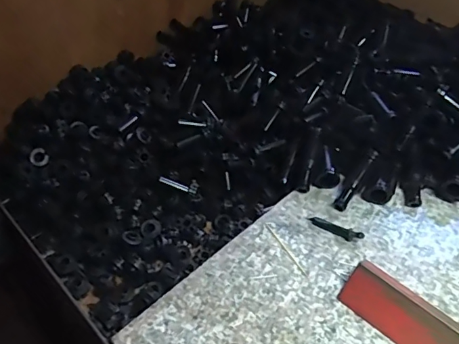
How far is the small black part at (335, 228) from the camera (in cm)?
43.5
